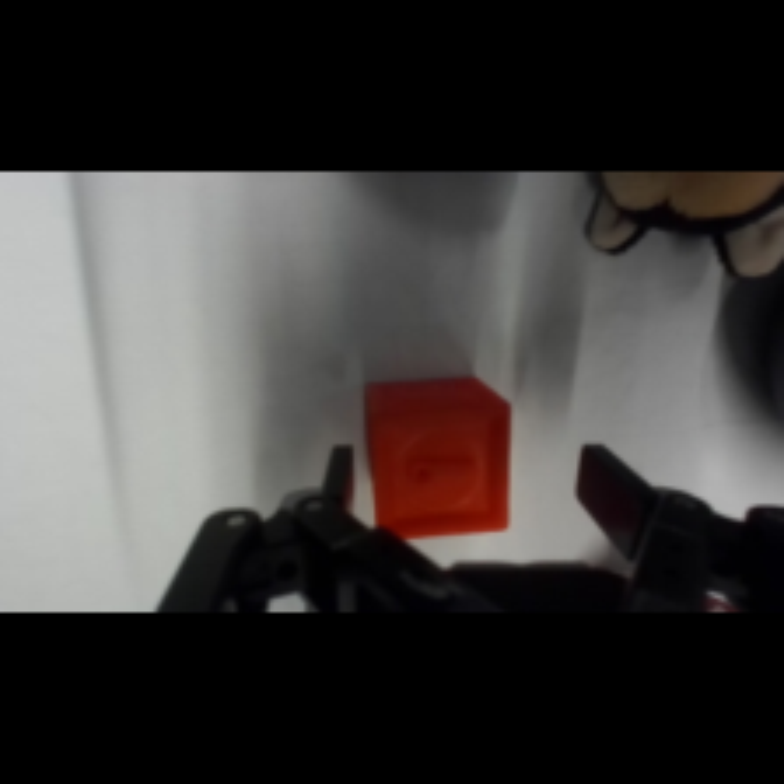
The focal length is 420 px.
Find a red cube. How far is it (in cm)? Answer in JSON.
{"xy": [439, 456], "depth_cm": 16.4}
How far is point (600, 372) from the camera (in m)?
0.211
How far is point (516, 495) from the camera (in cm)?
22.6
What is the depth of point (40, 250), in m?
0.185
